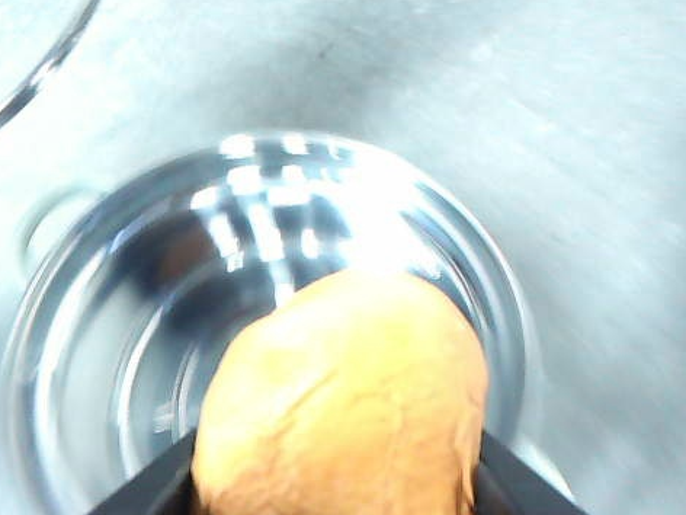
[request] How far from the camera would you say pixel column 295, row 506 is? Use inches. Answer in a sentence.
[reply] The depth of pixel column 295, row 506 is 3.5 in.
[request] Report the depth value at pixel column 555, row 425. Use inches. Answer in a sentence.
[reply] In this image, the depth of pixel column 555, row 425 is roughly 15.9 in.
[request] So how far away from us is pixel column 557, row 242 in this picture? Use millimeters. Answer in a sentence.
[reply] Pixel column 557, row 242 lies at roughly 455 mm from the camera.
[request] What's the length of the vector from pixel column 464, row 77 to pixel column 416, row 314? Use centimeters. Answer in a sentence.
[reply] A straight line from pixel column 464, row 77 to pixel column 416, row 314 would be 44.4 cm long.
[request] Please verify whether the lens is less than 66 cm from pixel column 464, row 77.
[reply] yes
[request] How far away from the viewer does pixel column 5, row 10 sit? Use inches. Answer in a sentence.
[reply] The z-distance from the camera to pixel column 5, row 10 is 22.5 in.
